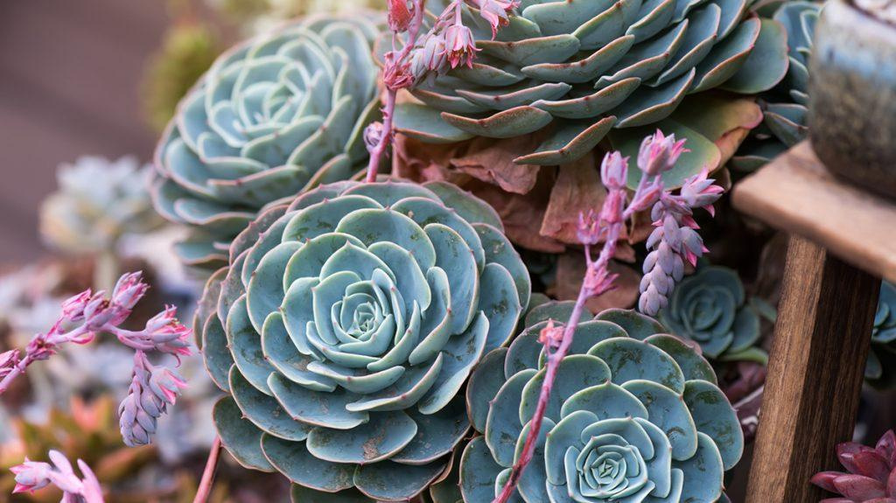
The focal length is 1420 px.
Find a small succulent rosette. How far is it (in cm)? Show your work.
Location: (359, 335)
Endpoints: (259, 469), (465, 192)
Span in the image = sqrt((465 - 259)^2 + (469 - 192)^2) = 345 px
Actual span: about 14.0 cm
Distance = focal length * actual span / span in the image = 1420 * 14.0 / 345 = 57.6 cm
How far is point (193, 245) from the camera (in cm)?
71.2
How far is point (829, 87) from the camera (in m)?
0.460
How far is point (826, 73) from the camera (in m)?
0.461
